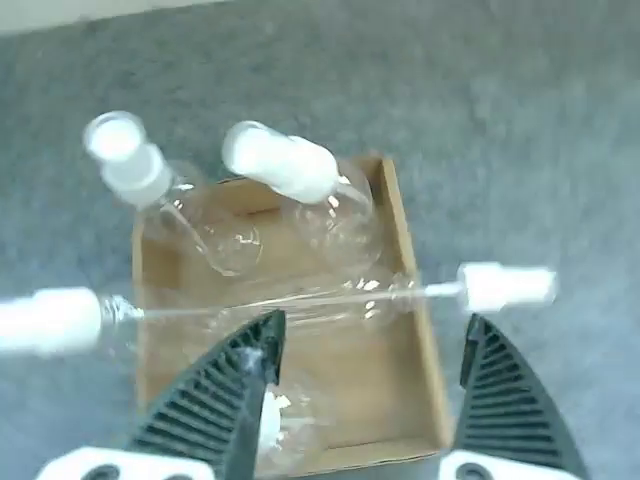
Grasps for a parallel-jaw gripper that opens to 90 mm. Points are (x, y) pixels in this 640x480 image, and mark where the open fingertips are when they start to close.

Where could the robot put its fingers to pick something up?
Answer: [[491, 259], [502, 350]]

